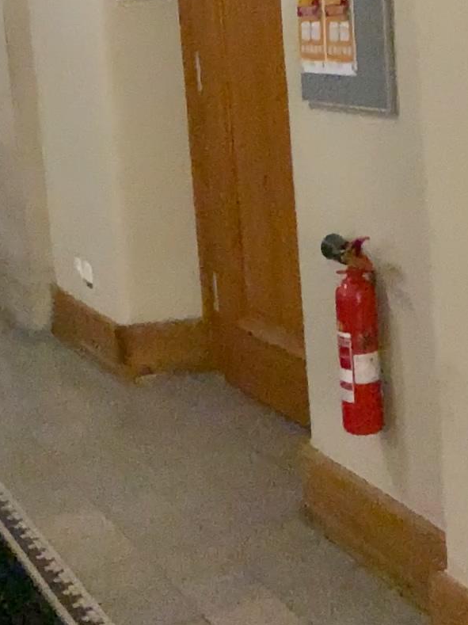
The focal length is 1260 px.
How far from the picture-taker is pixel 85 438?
175 inches

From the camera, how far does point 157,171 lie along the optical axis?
4912mm

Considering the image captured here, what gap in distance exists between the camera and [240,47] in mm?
4533

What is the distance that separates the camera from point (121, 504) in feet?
12.8

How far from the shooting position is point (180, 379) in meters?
5.02

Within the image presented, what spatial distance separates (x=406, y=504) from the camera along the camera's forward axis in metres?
3.27

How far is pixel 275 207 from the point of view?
14.3 ft

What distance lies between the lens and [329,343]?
10.6 feet
